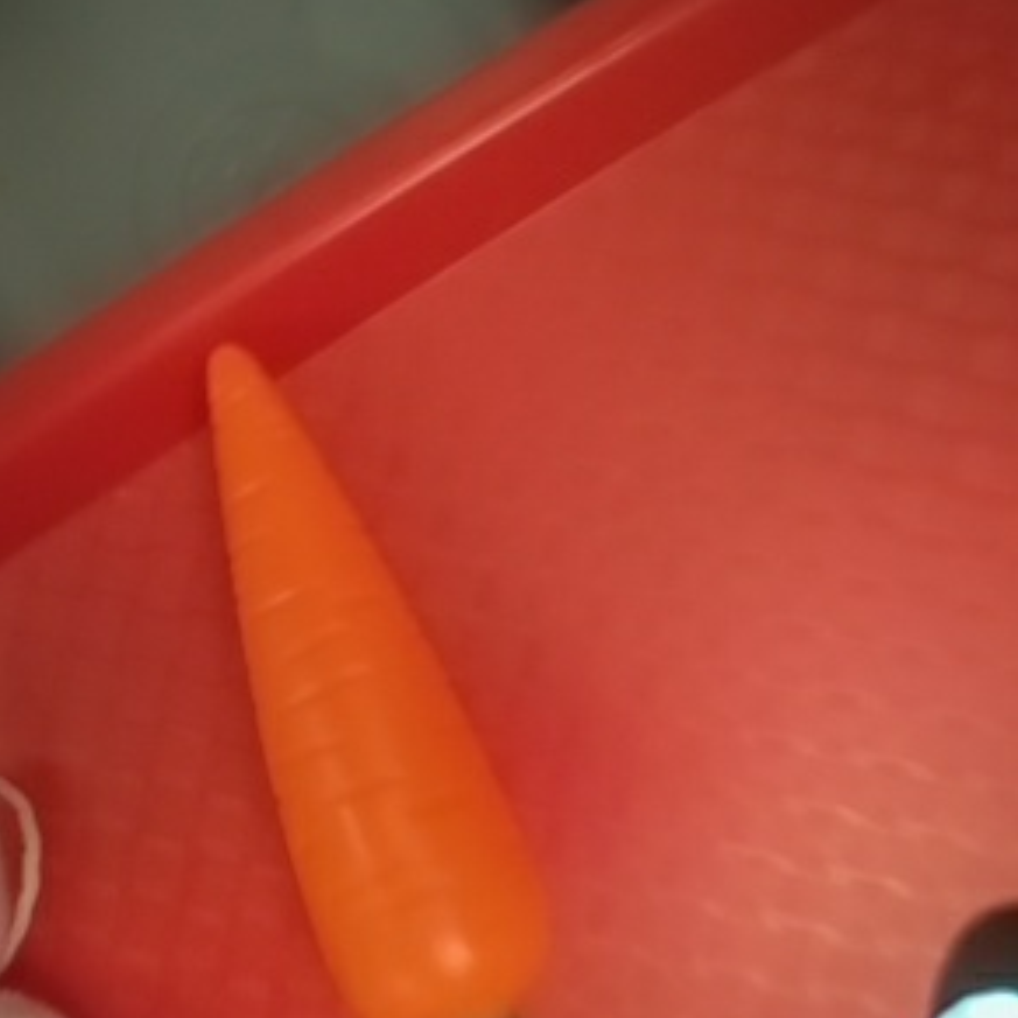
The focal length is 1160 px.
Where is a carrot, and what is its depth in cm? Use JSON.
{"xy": [421, 886], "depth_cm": 14.6}
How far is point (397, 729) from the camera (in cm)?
15.1
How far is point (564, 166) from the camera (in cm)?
16.4
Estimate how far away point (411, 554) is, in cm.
16.4
